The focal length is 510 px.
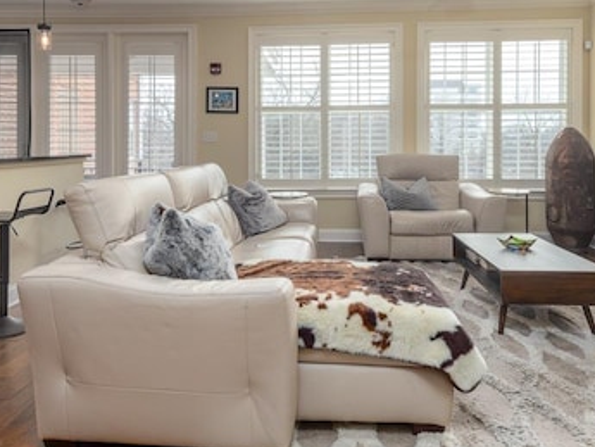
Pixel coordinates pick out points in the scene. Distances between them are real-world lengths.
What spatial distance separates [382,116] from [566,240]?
227cm

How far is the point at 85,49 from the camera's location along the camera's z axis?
5.78 m

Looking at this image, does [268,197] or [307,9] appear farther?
[307,9]

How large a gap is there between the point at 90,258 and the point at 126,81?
431 cm

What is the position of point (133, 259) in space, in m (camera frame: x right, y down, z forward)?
(-0.65, 0.14, 2.03)

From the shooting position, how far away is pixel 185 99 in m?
5.78

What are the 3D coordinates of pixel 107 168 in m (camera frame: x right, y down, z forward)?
(-2.21, -0.66, 5.91)

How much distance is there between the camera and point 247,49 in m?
5.64

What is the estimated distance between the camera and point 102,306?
5.49ft

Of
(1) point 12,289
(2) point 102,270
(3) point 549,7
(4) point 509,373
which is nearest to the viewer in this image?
(2) point 102,270

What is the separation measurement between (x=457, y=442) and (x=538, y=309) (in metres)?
1.80

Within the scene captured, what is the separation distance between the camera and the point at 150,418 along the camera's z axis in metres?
1.78

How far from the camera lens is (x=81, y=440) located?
1.87 m

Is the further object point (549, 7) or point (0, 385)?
point (549, 7)

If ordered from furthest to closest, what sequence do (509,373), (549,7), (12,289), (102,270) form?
1. (549,7)
2. (12,289)
3. (509,373)
4. (102,270)

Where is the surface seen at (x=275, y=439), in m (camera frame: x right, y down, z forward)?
(-0.07, 0.71, 1.74)

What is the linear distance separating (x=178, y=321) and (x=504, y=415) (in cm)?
136

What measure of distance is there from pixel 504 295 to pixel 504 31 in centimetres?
379

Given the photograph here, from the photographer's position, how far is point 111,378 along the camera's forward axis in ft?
5.75

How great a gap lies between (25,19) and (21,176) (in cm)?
319

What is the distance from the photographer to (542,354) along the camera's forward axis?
265cm

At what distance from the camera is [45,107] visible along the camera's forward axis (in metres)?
5.82

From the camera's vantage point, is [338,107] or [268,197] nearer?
[268,197]
